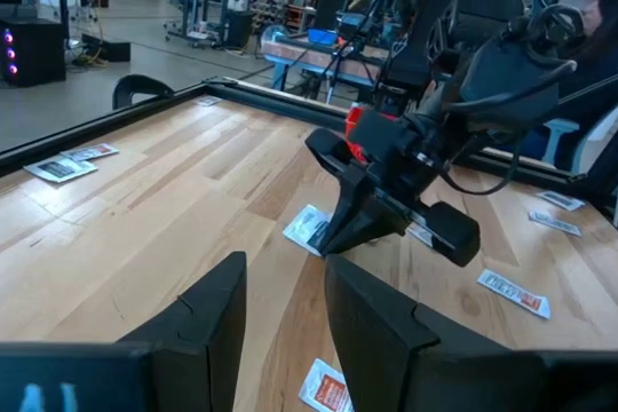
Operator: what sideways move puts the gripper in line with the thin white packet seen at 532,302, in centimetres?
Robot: Maybe 25.7cm to the right.
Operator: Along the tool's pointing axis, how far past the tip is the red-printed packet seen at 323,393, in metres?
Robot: It's 0.088m.
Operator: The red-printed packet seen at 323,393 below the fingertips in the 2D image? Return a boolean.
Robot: True.
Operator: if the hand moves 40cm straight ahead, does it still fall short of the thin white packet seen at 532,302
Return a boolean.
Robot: false
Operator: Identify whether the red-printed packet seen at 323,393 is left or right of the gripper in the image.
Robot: Right, judging by the image.
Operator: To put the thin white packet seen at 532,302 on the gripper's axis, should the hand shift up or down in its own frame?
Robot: For pointing at the thin white packet seen at 532,302, the required vertical shift in the end effector's frame is down.
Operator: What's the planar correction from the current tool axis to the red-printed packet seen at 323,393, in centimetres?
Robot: Move the gripper 3.1cm to the right and 13.8cm down.
